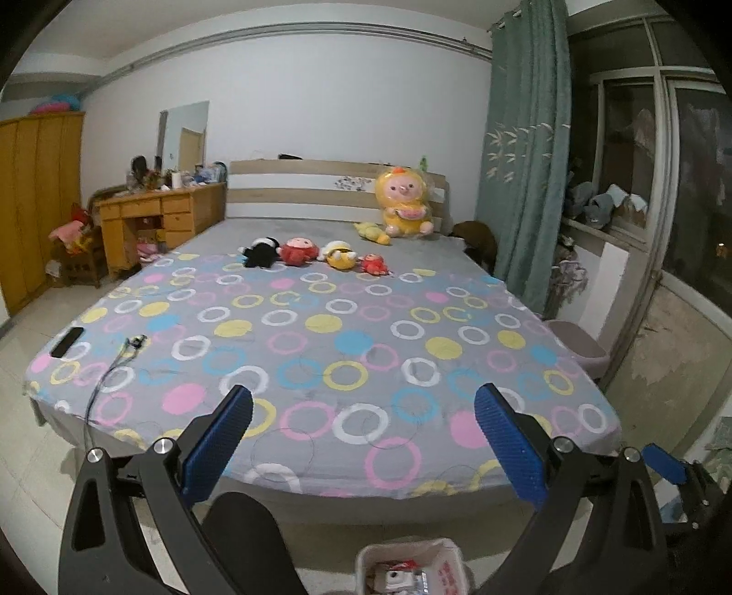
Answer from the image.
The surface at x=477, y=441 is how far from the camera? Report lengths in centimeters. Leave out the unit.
47

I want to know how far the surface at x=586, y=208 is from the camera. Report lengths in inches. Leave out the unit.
42

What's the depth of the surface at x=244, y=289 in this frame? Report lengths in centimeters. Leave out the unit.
97

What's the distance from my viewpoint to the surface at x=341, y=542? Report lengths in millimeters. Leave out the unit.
596

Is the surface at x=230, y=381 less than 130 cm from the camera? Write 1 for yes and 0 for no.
1

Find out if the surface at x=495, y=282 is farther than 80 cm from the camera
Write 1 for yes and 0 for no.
1

